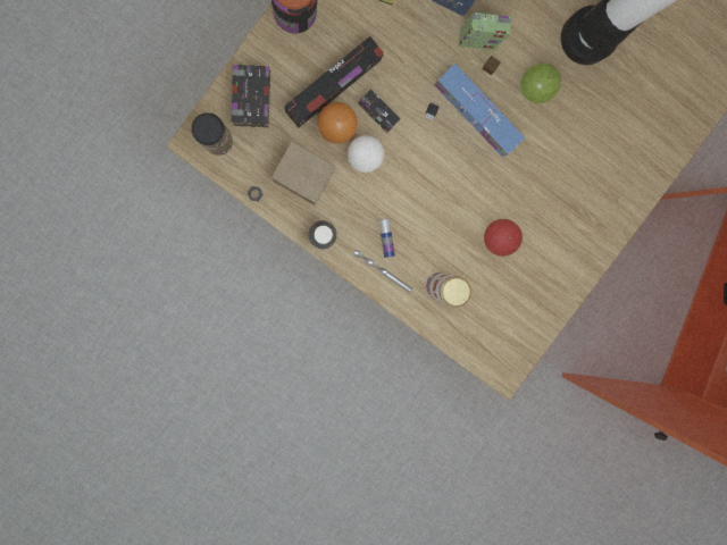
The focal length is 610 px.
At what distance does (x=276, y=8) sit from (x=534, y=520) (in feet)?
5.387

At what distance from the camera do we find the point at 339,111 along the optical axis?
41.86 inches

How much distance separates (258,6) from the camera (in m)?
1.732

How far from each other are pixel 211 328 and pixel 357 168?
879mm

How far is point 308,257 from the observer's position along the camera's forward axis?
5.865 ft

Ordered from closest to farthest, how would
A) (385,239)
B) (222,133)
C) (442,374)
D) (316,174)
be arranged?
(222,133)
(316,174)
(385,239)
(442,374)

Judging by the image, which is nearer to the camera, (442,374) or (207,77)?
(207,77)

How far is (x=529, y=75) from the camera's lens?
1.104 metres

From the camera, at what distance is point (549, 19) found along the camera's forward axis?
115.6 centimetres

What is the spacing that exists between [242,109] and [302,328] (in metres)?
0.862

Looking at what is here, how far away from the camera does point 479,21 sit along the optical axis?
3.453 feet

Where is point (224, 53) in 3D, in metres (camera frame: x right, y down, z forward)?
(-0.400, -0.628, 1.731)

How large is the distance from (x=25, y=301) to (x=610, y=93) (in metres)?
1.599

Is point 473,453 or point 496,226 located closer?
point 496,226

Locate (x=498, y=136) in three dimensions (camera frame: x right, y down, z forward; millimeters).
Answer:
(244, -247, 1121)

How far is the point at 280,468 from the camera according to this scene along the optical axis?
181.6cm

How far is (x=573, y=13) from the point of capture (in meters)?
1.160
